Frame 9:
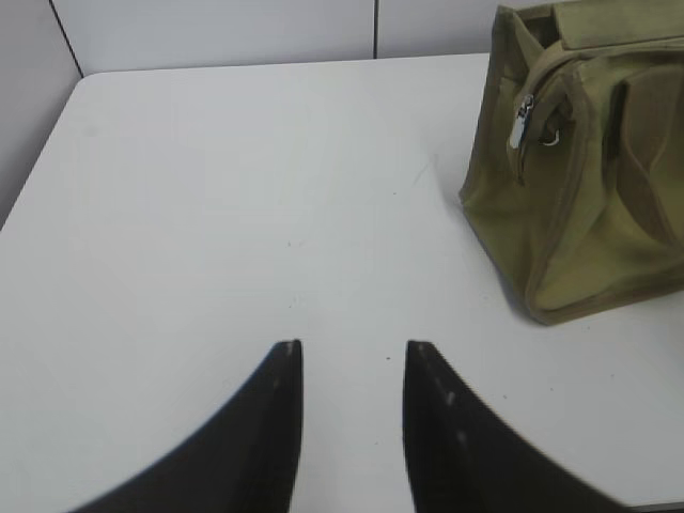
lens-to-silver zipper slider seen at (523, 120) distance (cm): 36.3
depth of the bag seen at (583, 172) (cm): 33.1
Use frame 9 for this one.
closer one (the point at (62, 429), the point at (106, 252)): point at (62, 429)
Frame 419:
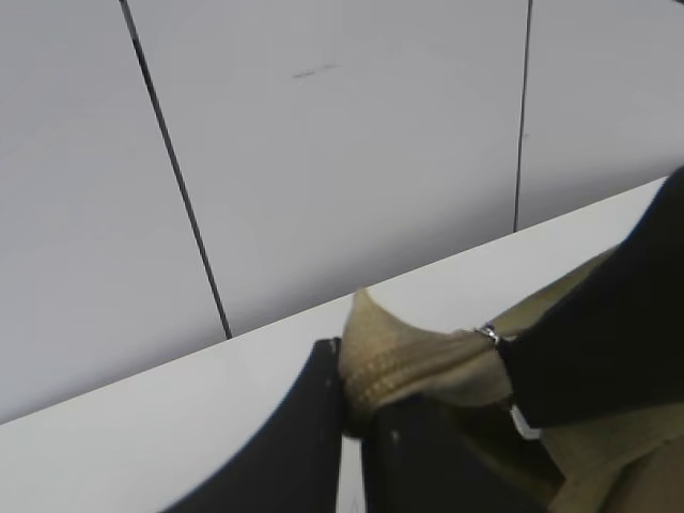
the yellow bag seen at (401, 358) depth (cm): 9.8
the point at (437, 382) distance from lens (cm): 9.6
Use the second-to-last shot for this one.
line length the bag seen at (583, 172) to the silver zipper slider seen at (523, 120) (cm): 5.8
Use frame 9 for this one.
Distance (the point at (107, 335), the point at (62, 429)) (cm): 7.6
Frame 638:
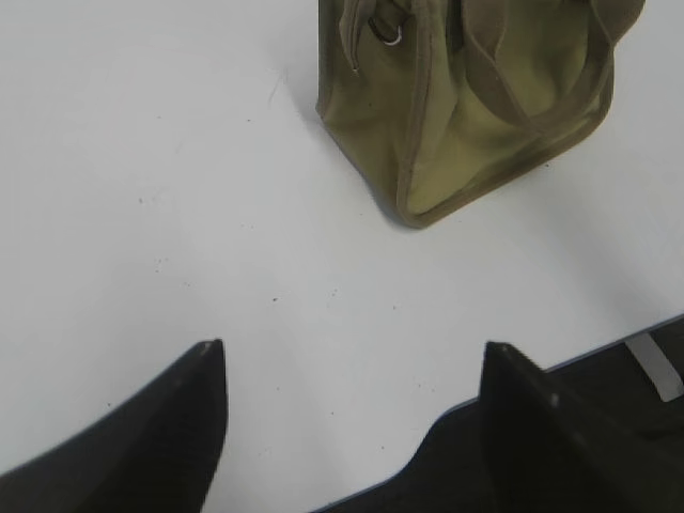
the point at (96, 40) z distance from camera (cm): 53.3
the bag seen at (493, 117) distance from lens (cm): 37.7
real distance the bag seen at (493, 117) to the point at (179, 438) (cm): 33.9
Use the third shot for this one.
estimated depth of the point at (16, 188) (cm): 42.7
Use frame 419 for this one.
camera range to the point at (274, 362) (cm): 48.6
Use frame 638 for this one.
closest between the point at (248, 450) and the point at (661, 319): point at (248, 450)
